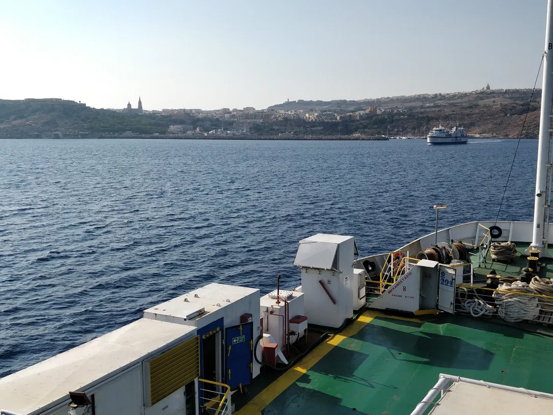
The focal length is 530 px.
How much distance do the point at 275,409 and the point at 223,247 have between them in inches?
1113

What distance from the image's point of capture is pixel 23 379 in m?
6.96

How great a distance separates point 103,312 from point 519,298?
18591 mm

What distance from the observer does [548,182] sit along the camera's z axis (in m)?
18.0

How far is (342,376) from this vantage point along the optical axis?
36.8 ft

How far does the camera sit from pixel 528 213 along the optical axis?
5343 centimetres

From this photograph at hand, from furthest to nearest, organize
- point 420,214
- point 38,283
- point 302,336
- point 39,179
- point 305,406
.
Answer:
point 39,179 → point 420,214 → point 38,283 → point 302,336 → point 305,406

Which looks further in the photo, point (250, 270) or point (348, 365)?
point (250, 270)

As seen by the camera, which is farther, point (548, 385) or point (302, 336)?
point (302, 336)

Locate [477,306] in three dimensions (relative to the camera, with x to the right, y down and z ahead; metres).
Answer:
(5.63, 2.78, 14.40)

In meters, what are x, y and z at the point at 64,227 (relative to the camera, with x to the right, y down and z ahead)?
(-17.53, 1.71, 44.63)

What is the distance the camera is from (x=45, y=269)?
3204cm

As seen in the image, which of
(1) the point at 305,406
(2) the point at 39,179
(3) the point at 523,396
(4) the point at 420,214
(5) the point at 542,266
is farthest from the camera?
(2) the point at 39,179

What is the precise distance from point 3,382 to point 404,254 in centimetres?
1342

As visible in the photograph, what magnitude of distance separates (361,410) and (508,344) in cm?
504

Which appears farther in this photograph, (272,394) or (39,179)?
(39,179)

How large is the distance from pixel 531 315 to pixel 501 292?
98 centimetres

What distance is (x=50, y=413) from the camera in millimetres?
6394

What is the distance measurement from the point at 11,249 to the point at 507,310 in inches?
1312

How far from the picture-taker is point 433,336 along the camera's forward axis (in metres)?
13.3

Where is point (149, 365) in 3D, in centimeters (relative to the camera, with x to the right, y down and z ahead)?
(-185, 231, 773)

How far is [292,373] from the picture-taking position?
11.3 meters

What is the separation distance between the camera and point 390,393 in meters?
10.4
